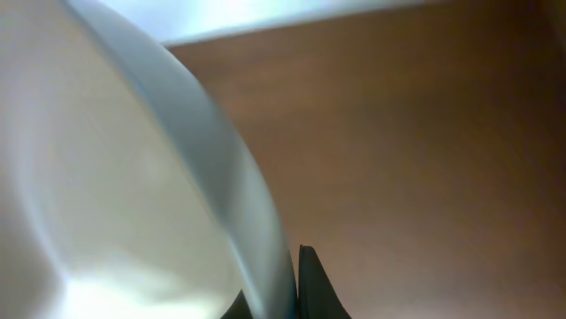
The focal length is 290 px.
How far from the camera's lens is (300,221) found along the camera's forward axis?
363 mm

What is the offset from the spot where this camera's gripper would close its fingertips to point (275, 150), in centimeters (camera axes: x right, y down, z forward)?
(-0.7, -4.6, 29.5)

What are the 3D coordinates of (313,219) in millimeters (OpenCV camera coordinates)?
(42, 77, 362)

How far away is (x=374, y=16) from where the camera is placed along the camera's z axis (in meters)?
0.429

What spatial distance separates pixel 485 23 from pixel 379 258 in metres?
0.366

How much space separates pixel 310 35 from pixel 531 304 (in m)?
0.435

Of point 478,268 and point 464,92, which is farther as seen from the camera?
point 464,92

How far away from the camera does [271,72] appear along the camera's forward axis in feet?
1.383

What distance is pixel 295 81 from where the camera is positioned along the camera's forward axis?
0.414m

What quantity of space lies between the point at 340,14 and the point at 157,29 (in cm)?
27.7

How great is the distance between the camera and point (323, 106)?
400 mm

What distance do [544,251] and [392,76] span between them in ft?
0.906

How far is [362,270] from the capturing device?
1.122 feet

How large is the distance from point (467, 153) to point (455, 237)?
0.353ft

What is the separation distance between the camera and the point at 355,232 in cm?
35.4

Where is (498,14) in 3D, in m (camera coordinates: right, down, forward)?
(0.315, -0.207, 0.411)

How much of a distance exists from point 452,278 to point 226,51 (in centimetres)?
42.7

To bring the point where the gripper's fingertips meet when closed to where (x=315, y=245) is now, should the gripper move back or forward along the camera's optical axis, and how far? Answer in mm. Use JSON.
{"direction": "forward", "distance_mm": 260}

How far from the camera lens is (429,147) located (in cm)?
37.1

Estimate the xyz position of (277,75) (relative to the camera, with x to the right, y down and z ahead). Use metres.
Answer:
(-0.005, -0.120, 0.419)

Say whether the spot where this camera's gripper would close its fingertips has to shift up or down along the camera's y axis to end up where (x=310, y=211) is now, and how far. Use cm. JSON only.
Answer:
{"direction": "down", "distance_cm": 3.2}

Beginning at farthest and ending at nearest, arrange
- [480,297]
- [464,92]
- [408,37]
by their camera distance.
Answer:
[408,37] → [464,92] → [480,297]

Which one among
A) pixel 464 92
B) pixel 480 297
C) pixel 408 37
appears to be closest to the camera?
pixel 480 297

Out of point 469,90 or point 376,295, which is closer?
point 376,295

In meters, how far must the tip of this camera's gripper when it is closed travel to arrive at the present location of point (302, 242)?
0.272

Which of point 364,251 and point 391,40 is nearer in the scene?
point 364,251

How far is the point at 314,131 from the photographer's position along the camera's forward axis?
1.286 ft
